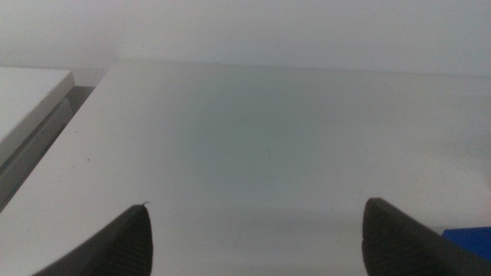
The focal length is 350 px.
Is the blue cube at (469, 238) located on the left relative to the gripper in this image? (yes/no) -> no
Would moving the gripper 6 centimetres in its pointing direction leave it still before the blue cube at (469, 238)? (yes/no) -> yes
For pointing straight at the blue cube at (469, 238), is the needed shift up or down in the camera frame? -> down
